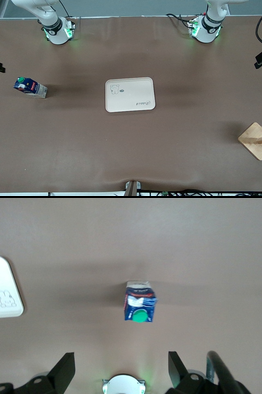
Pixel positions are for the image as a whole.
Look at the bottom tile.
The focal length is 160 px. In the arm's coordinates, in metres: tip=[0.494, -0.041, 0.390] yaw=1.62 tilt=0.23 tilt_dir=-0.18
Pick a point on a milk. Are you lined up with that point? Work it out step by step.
Milk: at (140, 306)
Spot straight below the gripper: (133, 276)
Gap right in the picture: about 0.021 m
Gap up in the picture: about -0.026 m
Picture right, in the arm's axes = (cos(yaw), sin(yaw)) = (cos(1.62), sin(1.62)) = (-0.049, 0.999)
Picture up, in the arm's axes = (-sin(yaw), cos(yaw)) = (-0.999, -0.049)
Move = gap right * picture right + gap up * picture up = 0.021 * (-0.049, 0.999) + (-0.026) * (-0.999, -0.049) = (0.025, 0.022) m
Goal = tip + move = (0.494, -0.041) + (0.025, 0.022) = (0.519, -0.019) m
Length of the move = sqrt(0.025^2 + 0.022^2) = 0.033 m
Lined up (within 0.02 m)? 0.033 >= 0.02, so no
